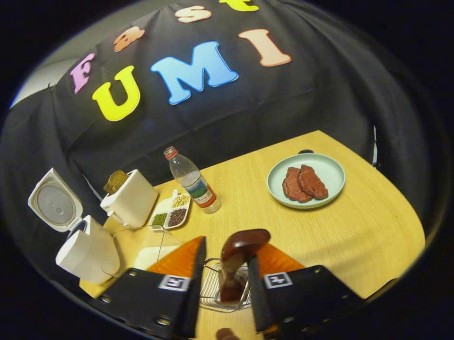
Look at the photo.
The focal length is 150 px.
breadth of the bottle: 0.057 metres.
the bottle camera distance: 0.351 metres.
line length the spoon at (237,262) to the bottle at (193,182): 0.272 metres.
